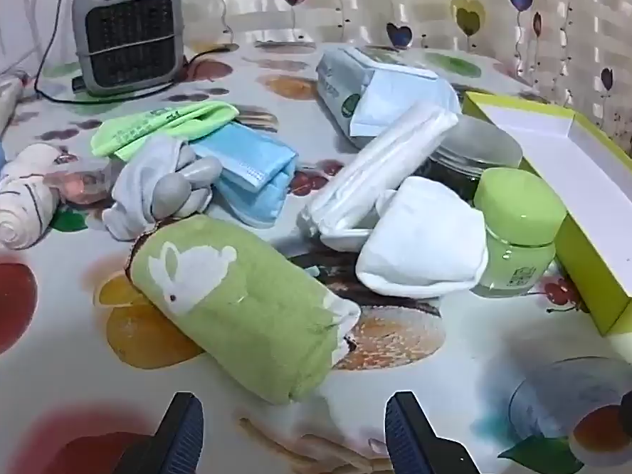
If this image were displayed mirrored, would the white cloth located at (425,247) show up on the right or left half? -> Left
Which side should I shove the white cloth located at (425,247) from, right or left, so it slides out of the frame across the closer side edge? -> Left
